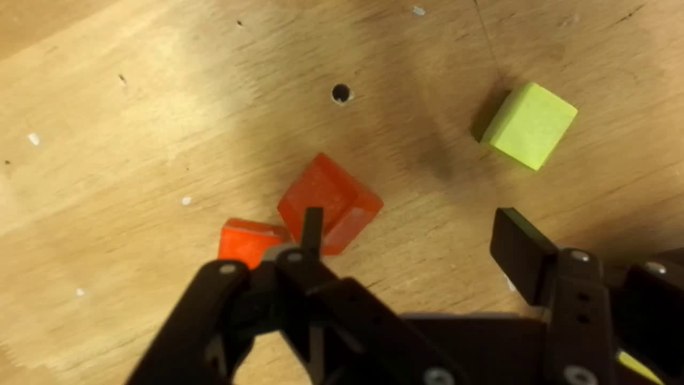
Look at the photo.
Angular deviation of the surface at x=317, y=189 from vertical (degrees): 35°
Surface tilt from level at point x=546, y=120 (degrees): 1°
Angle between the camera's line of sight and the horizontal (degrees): 76°
